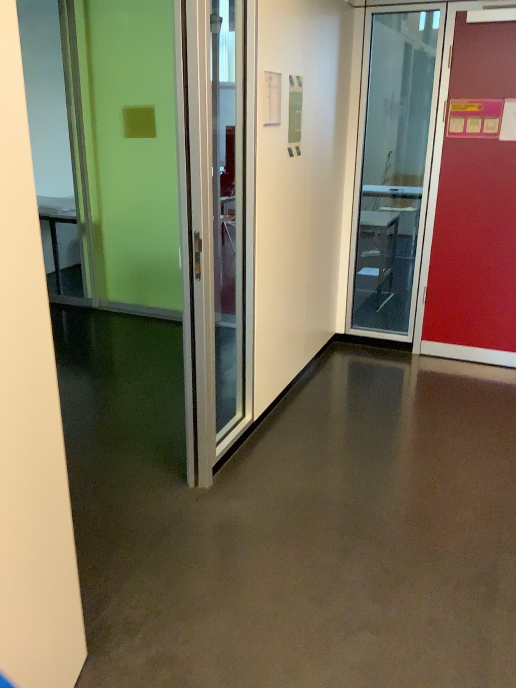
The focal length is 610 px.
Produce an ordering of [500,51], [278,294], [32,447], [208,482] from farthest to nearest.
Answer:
[500,51] > [278,294] > [208,482] > [32,447]

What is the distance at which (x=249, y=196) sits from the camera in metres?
2.67

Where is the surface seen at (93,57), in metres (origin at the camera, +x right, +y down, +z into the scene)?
(-1.22, -2.12, 4.50)

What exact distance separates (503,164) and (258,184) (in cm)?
176

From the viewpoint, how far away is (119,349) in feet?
13.8

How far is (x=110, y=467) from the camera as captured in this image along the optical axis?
2.83m

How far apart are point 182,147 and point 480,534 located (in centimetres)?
185

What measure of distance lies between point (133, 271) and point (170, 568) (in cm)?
316

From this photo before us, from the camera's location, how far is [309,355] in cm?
394

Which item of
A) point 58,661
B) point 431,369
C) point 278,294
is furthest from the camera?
point 431,369

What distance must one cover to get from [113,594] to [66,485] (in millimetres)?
686

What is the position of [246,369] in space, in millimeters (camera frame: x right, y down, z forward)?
(-58, 126, 3021)

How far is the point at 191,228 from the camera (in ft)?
7.54

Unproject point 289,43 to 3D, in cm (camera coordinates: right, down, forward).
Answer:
(15, -144, 291)

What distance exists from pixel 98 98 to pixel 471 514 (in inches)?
153

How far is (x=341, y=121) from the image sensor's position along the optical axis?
3.89 meters

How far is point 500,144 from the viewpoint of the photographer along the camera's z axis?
3.60 m

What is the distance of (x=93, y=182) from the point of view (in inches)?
191

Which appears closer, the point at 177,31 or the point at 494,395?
the point at 177,31

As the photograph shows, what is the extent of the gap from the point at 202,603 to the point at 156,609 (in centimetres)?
15

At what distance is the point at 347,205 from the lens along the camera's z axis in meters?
4.05

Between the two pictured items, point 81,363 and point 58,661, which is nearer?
point 58,661
